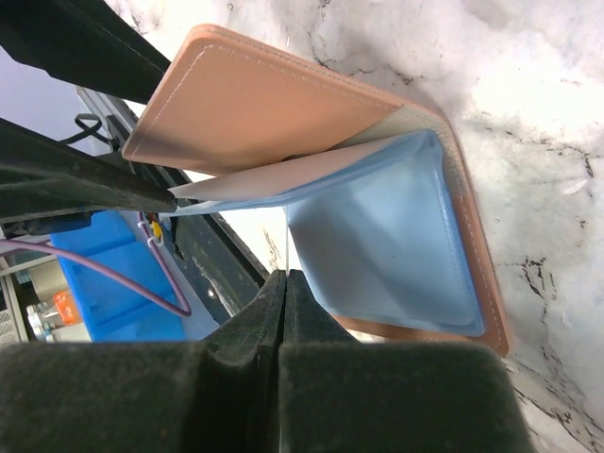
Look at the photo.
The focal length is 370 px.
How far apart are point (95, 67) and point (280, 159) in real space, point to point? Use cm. 7.3
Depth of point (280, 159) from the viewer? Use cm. 15.0
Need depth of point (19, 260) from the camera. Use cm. 230.9
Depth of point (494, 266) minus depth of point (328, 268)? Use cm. -5.1
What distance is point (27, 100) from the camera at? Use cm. 57.8
